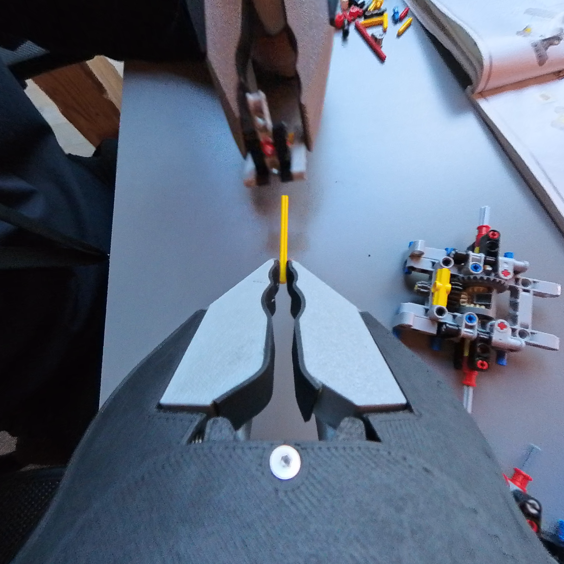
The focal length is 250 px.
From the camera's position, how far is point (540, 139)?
203 mm

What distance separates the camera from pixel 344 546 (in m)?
0.04

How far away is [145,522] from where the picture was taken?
0.04 meters

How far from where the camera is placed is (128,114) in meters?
0.27

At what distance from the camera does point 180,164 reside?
0.24 meters

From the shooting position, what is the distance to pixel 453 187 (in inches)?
8.00

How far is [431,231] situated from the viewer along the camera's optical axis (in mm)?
193

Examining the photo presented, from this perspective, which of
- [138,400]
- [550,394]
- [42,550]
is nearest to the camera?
[42,550]

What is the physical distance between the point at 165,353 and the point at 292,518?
55 millimetres

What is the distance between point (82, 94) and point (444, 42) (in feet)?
3.54

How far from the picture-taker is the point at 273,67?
0.742 feet

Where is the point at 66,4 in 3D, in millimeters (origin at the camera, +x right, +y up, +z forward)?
(-203, 262, 248)

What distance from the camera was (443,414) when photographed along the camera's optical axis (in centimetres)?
6.1

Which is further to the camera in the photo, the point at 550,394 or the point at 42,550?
the point at 550,394

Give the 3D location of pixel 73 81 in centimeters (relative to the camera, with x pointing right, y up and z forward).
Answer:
(-64.9, 62.3, 81.0)

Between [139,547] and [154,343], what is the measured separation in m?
0.17

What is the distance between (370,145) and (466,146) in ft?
0.26

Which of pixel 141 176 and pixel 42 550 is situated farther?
pixel 141 176

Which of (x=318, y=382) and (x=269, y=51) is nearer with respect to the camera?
(x=318, y=382)

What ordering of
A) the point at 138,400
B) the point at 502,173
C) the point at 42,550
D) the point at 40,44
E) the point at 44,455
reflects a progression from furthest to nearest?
the point at 44,455 → the point at 40,44 → the point at 502,173 → the point at 138,400 → the point at 42,550

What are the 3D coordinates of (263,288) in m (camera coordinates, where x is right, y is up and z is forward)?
(-0.008, -0.003, 0.109)

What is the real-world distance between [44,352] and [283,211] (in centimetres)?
26.3

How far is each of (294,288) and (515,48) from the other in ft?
0.93
